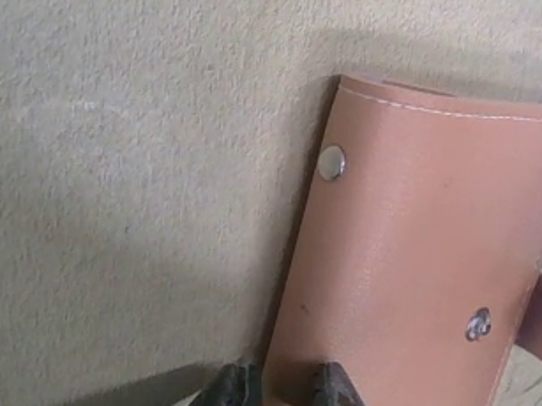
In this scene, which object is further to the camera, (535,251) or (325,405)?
(535,251)

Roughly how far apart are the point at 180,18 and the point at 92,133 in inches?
0.88

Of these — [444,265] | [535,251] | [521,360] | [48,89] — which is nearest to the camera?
[48,89]

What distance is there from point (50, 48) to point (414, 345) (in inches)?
3.77

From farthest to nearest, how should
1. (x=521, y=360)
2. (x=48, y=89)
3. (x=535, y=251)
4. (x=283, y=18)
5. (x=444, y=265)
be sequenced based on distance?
(x=521, y=360), (x=535, y=251), (x=444, y=265), (x=283, y=18), (x=48, y=89)

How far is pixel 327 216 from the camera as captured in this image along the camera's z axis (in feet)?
0.469

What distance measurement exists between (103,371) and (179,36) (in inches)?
2.35

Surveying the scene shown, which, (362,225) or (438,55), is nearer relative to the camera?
(362,225)

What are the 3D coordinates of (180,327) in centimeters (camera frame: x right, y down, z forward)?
(-1.7, 2.4, 14.4)

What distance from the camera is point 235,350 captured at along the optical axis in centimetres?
15.5

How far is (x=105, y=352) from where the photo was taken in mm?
135

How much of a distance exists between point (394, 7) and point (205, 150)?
4.8 centimetres

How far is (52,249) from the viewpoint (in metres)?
0.121

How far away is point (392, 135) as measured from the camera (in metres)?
0.137

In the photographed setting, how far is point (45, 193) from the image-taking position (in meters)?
0.117

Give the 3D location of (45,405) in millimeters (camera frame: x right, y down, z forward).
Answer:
(-39, 35, 131)

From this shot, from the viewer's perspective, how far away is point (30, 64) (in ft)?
0.359

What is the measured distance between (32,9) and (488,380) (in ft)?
0.450

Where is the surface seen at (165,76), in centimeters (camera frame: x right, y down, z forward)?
(-1.7, -2.0, 12.3)

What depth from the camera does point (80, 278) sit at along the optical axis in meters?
0.126

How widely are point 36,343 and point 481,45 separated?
0.111 meters

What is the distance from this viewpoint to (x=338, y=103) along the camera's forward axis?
0.466 feet

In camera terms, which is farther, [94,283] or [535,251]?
[535,251]
